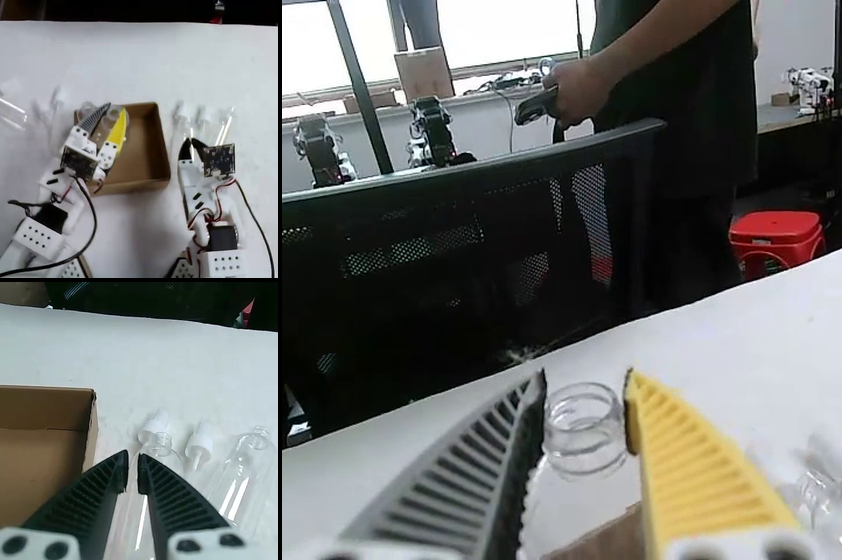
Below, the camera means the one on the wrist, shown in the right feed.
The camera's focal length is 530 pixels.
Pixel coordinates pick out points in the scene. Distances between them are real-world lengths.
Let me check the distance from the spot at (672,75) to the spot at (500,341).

1.4ft

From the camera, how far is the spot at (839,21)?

6.0ft

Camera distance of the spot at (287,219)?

1.7ft

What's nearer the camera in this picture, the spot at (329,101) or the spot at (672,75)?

the spot at (672,75)

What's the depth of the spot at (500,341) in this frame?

2.2ft

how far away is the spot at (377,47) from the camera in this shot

7.3ft

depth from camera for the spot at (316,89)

7.3ft

